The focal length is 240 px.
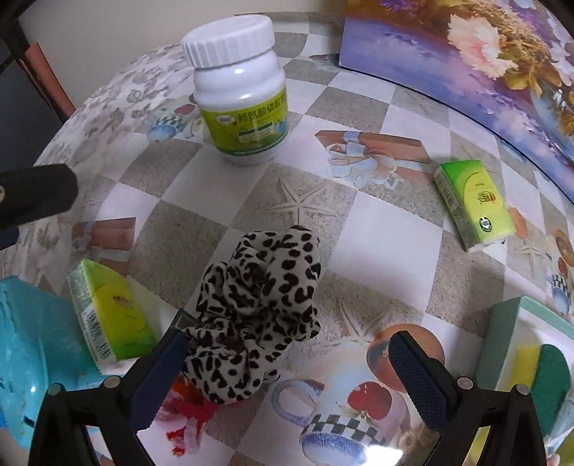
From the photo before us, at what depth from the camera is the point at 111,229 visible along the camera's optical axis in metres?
0.163

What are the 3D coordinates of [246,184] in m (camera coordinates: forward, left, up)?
(0.168, 0.028, 0.035)

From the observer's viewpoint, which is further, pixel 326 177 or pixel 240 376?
pixel 326 177

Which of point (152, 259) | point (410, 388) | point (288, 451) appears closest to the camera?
point (410, 388)

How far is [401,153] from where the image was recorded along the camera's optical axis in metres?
0.174

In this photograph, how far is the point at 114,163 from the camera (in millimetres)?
199

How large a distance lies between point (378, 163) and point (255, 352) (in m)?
0.154

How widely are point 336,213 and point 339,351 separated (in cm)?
8.4

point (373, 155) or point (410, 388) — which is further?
point (373, 155)

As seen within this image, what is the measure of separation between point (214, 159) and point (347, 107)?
131 millimetres

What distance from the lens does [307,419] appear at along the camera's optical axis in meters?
0.101

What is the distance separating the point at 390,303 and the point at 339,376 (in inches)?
2.01

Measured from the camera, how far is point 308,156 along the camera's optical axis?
0.176 m

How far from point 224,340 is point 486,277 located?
17.5 cm

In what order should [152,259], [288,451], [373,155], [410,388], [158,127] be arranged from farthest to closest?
[158,127]
[373,155]
[152,259]
[288,451]
[410,388]

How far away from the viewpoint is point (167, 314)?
131mm

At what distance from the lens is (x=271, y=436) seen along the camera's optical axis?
0.320 ft

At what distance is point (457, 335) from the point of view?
0.370 ft

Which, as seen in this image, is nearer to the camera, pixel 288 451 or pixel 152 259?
pixel 288 451

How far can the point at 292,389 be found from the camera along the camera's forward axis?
110 millimetres

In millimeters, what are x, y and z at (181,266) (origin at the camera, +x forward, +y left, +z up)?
(145, 69, -20)

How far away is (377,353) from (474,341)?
0.072 metres

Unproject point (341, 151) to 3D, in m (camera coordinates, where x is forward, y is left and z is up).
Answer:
(0.177, -0.042, 0.064)
